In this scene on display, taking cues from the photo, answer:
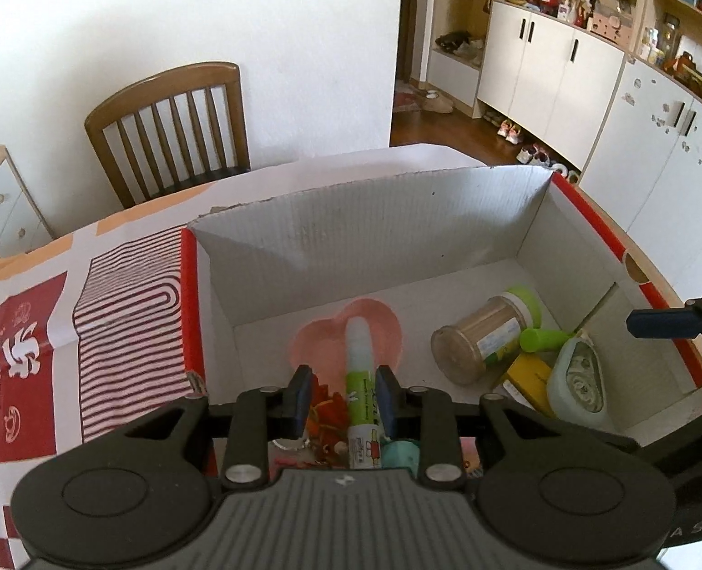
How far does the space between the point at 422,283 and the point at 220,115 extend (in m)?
0.877

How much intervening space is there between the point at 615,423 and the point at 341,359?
0.758 ft

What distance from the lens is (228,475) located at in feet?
0.184

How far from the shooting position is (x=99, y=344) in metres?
0.231

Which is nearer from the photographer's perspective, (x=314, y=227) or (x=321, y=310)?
(x=314, y=227)

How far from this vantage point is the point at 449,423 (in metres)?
0.079

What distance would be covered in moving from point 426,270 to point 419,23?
2859 mm

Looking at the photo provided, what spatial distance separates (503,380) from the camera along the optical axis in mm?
208

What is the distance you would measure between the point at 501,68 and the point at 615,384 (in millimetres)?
2303

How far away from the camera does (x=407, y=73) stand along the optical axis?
2.554 meters

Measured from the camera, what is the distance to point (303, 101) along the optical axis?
96.0cm

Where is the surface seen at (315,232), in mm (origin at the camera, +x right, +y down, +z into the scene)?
(-22, -33, 213)

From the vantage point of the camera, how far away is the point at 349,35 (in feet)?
2.740

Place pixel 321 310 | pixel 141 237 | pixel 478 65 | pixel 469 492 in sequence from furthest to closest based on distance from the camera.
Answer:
pixel 478 65
pixel 141 237
pixel 321 310
pixel 469 492

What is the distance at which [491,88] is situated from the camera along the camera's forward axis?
1.926 metres

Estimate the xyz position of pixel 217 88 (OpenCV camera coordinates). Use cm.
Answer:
(-36.9, -55.4, 78.7)

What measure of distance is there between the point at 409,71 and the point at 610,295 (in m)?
3.017

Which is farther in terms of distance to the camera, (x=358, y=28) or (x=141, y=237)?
(x=358, y=28)

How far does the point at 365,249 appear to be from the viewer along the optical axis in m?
0.239

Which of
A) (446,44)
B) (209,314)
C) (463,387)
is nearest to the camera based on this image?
(209,314)

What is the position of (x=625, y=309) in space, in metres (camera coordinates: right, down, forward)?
(0.197, 0.016, 0.186)

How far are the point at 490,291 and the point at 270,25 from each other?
0.919m

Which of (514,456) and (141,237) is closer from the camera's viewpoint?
(514,456)
